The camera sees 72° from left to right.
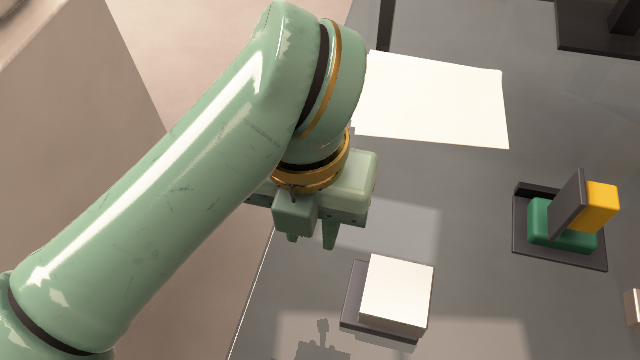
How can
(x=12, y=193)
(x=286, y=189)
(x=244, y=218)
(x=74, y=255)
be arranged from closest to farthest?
(x=74, y=255)
(x=286, y=189)
(x=12, y=193)
(x=244, y=218)

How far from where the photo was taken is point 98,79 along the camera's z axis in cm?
117.6

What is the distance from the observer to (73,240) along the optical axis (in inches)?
9.14

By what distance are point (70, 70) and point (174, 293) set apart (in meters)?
0.736

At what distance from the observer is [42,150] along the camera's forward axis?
103.7 cm

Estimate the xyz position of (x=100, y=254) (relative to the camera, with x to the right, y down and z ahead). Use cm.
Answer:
(-11.3, 3.8, 22.8)

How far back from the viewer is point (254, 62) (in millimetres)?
246

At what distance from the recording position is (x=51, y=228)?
111.4 centimetres

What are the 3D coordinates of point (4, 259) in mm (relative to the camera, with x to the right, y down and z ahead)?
(-708, 178, 992)

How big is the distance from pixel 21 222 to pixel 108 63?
46.8 cm

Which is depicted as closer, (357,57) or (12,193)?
(357,57)

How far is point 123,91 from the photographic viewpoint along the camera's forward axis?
1288mm

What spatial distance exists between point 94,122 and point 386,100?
2.649 ft

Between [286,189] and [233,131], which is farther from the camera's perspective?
[286,189]

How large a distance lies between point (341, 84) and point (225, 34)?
2.077m

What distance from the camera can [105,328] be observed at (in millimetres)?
235

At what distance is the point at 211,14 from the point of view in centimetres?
225.4

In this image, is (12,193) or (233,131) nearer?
(233,131)

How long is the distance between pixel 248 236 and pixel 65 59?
77.1 cm

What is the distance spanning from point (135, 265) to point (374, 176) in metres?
0.186

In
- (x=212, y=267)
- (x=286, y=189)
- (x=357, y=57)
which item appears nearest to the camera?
(x=357, y=57)

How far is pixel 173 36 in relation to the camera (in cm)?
216.2

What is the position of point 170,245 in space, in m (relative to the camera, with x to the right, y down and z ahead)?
(-0.081, 0.036, 0.240)
